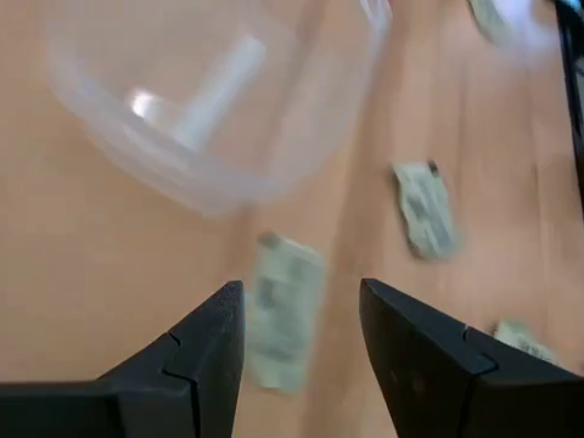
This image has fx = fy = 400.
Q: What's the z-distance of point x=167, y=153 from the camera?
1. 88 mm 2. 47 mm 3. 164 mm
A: 3
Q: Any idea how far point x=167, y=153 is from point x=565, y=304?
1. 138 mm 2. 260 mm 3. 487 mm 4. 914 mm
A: 2
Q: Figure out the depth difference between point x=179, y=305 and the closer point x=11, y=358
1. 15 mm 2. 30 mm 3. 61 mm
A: 2
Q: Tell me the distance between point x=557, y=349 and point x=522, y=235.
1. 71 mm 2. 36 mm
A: 1
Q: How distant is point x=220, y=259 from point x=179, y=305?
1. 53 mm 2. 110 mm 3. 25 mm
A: 3
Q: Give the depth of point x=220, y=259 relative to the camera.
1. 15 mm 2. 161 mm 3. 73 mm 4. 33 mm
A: 2
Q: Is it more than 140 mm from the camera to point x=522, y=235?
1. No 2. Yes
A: 2
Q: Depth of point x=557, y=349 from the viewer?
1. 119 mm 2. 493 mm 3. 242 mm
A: 3
